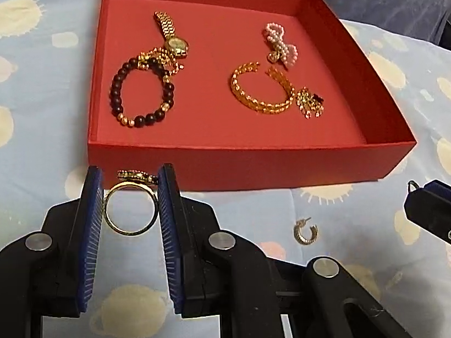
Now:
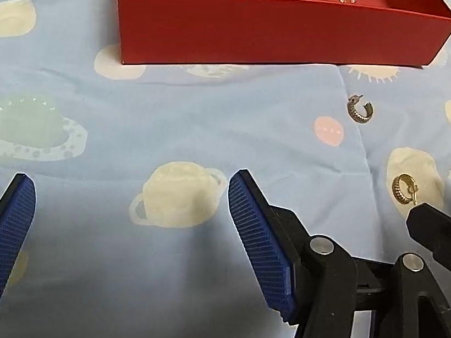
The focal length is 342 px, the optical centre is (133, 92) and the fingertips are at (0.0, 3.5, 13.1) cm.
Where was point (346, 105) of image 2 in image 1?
[293, 228]
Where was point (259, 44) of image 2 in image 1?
[215, 179]
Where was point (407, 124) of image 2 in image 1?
[352, 240]
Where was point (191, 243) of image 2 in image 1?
out of view
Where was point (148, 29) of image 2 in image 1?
[114, 162]
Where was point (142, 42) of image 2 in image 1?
[108, 169]
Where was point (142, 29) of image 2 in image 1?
[109, 161]
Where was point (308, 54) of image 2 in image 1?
[263, 182]
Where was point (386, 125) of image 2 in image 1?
[330, 244]
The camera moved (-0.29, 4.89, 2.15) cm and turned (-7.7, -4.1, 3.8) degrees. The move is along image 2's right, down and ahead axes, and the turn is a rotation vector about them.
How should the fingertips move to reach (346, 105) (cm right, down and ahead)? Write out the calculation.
In image 1: (293, 228)
Lens distortion: too large to triangulate
Depth by eye ≈ 17.7 cm
Right of the camera ≈ 12.8 cm
Down from the camera ≈ 0.7 cm
From the fingertips = (right, down, depth) - fingertips = (12.8, 0.7, 17.7) - (0.0, 3.5, 13.1) = (12.8, -2.8, 4.6) cm
Would closing now pinch that exact spot? no
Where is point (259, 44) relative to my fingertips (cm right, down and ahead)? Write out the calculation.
In image 1: (215, 179)
Lens distortion: too large to triangulate
Depth by eye ≈ 18.0 cm
Right of the camera ≈ 7.0 cm
Down from the camera ≈ -2.7 cm
From the fingertips = (right, down, depth) - fingertips = (7.0, -2.7, 18.0) - (0.0, 3.5, 13.1) = (7.0, -6.2, 4.9) cm
Would closing now pinch that exact spot? no
